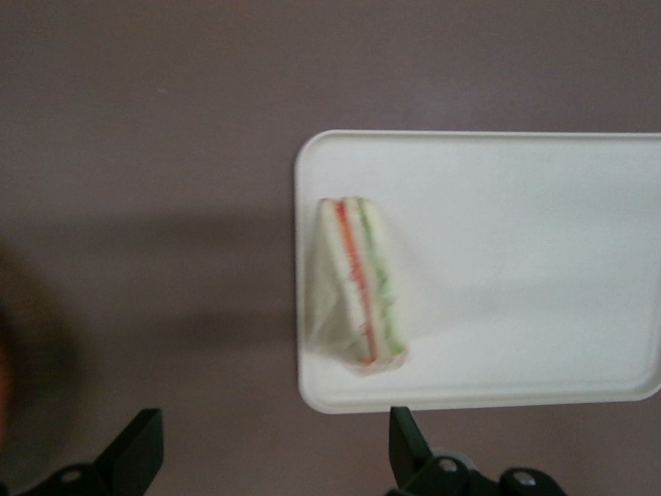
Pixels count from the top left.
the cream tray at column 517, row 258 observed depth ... 38 centimetres
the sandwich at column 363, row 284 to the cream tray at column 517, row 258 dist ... 17 centimetres
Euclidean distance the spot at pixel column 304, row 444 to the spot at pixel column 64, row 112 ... 38 centimetres
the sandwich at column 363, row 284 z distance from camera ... 30 centimetres
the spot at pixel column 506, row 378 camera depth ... 41 centimetres
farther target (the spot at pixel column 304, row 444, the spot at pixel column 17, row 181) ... The spot at pixel column 304, row 444
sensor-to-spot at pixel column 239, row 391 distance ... 39 centimetres
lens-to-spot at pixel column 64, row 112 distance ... 33 centimetres
